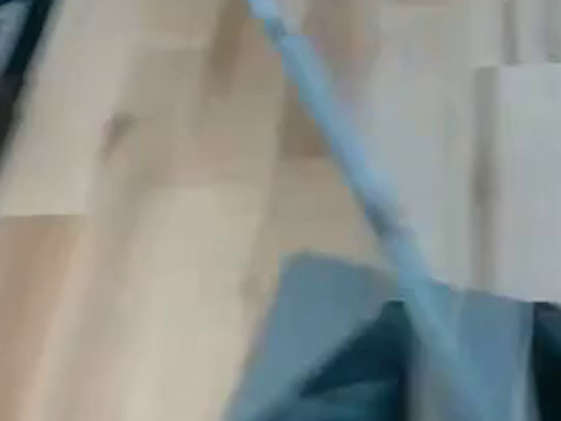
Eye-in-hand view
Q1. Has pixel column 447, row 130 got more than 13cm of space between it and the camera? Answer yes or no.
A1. yes

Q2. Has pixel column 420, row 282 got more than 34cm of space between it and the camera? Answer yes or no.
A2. no

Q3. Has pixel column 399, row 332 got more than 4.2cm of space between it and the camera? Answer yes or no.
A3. yes

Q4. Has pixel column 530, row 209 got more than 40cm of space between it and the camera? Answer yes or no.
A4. no

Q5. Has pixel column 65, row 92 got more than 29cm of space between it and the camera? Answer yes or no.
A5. yes

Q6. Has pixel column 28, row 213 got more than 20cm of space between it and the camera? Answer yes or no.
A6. yes

